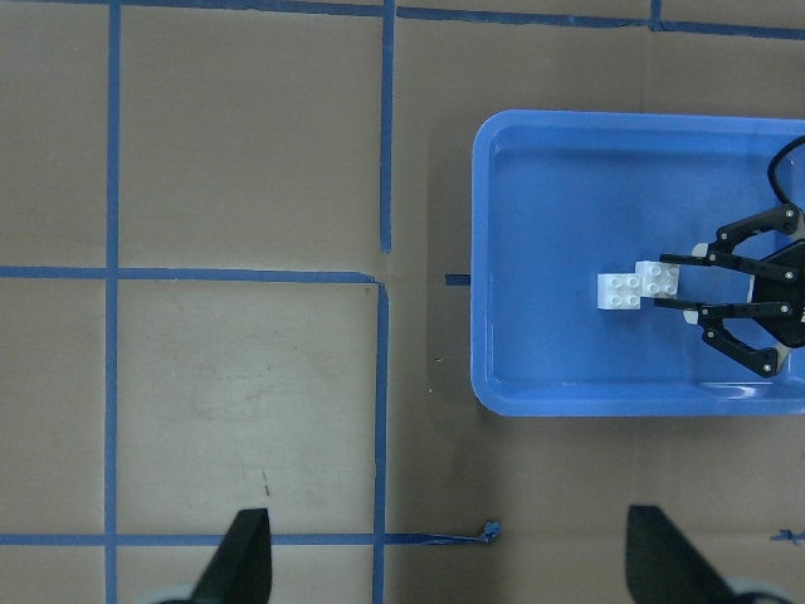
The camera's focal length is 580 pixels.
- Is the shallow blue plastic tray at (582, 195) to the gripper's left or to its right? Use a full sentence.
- To center on the shallow blue plastic tray at (582, 195), the arm must translate right.
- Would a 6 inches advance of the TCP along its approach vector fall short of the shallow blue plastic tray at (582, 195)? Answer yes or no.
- Yes
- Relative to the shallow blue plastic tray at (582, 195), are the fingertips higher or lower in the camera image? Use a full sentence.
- The fingertips are lower in the camera image.
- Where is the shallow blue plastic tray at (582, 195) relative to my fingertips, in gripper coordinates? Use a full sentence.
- It's 5.8 inches to the right, 4.5 inches up and 15.5 inches forward.
